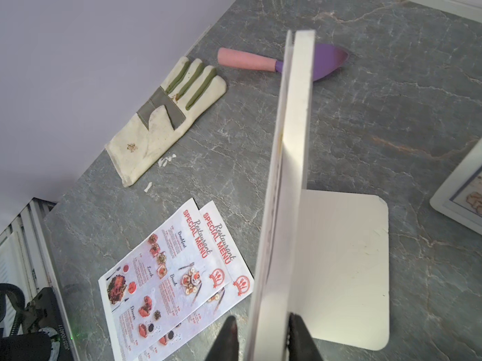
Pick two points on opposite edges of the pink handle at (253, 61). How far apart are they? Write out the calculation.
Actual size ~ 9.9 cm
Edges: (217, 55), (275, 66)
Size in pixels = sqrt((275 - 217)**2 + (66 - 55)**2) = 59 px
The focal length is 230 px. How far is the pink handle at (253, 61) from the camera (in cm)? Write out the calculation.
Depth = focal length * actual size / size in pixels = 230 * 9.9 / 59 = 38.6 cm
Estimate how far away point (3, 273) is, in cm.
46.2
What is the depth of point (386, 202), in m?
0.269
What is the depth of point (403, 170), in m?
0.273
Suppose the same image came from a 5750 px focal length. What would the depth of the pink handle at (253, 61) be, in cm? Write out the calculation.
Depth = focal length * actual size / size in pixels = 5750 * 9.9 / 59 = 964.8 cm
